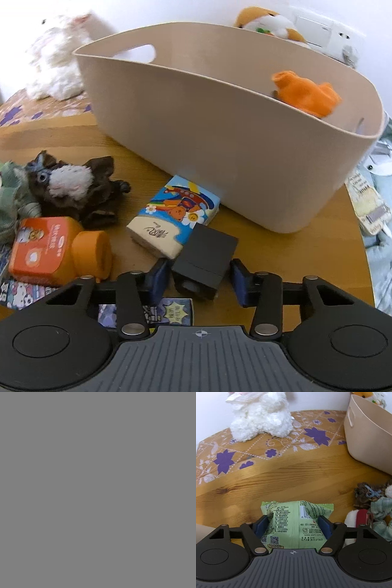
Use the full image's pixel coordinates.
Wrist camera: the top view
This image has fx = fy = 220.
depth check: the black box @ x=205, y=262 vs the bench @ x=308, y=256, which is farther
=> bench
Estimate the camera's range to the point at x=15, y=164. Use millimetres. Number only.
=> 151
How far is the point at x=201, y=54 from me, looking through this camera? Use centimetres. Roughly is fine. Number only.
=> 30
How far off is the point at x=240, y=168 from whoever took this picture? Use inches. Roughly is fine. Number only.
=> 6
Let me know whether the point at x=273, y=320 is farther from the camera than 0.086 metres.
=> nope
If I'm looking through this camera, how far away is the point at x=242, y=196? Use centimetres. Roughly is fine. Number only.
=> 17
